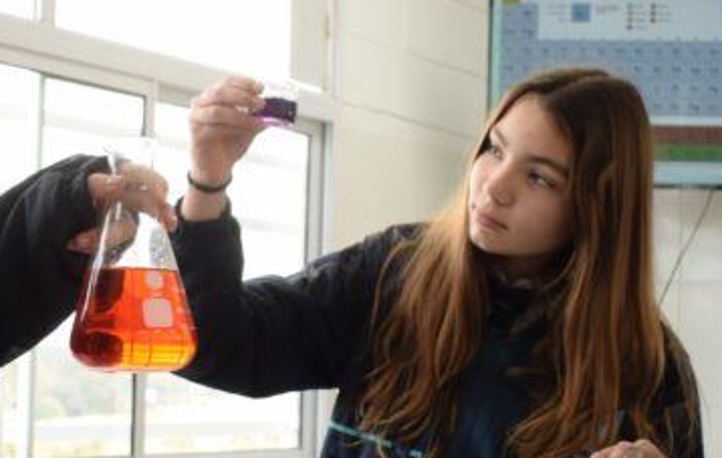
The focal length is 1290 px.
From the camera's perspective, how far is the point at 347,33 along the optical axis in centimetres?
367

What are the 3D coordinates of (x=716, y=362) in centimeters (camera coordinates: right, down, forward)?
(103, 38, 372)

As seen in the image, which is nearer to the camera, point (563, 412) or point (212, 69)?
point (563, 412)

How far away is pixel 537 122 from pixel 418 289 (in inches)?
10.5

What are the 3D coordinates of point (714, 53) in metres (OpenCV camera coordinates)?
(0.96, -0.47, 3.54)

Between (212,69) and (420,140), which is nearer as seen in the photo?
(212,69)

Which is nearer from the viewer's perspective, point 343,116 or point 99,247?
point 99,247

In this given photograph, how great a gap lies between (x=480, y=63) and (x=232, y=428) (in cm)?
145

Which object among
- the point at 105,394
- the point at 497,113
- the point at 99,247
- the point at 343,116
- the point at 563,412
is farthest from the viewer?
the point at 343,116

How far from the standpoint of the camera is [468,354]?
1.56m

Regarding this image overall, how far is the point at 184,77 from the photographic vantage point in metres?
3.24

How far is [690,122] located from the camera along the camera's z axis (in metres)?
3.55

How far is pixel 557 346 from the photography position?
1.55m

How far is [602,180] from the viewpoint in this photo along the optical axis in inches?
64.7

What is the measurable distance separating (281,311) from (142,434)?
1.60m

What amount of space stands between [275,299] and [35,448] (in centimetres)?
147

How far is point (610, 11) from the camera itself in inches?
142

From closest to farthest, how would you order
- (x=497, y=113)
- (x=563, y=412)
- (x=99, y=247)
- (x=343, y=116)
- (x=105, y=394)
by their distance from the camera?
(x=99, y=247) → (x=563, y=412) → (x=497, y=113) → (x=105, y=394) → (x=343, y=116)

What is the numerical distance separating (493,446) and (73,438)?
174cm

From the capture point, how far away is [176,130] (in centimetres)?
328

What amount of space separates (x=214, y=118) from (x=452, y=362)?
0.40 m

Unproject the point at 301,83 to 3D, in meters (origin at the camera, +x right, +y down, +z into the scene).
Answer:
(-0.16, -0.40, 3.58)

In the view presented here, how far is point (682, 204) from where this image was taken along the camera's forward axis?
12.6 feet
